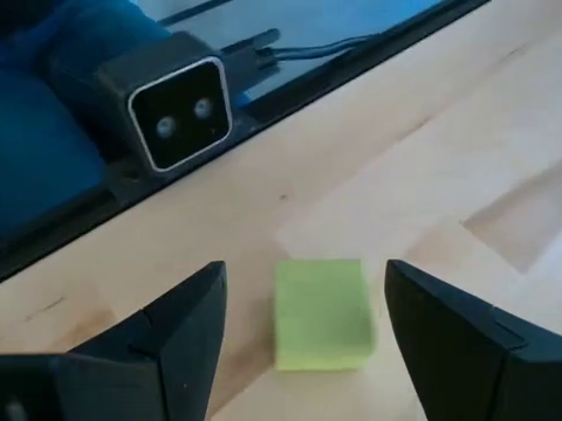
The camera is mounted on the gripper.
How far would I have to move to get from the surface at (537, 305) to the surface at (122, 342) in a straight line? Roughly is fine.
~155 millimetres
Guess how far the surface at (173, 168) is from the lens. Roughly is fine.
~172 millimetres
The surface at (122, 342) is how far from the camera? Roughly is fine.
~61 millimetres
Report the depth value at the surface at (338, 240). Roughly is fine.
~164 millimetres
